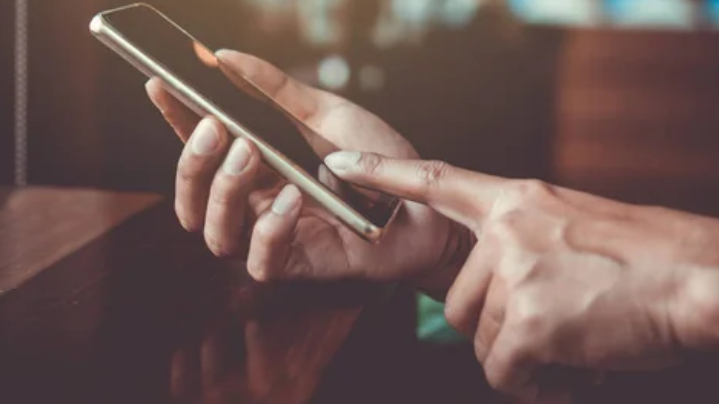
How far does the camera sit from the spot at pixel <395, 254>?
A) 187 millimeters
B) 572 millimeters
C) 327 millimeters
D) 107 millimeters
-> B) 572 millimeters
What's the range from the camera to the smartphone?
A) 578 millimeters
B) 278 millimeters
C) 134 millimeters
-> A) 578 millimeters
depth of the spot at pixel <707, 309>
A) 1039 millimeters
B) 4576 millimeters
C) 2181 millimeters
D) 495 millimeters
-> D) 495 millimeters
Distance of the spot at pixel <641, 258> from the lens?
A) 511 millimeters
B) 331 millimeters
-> A) 511 millimeters
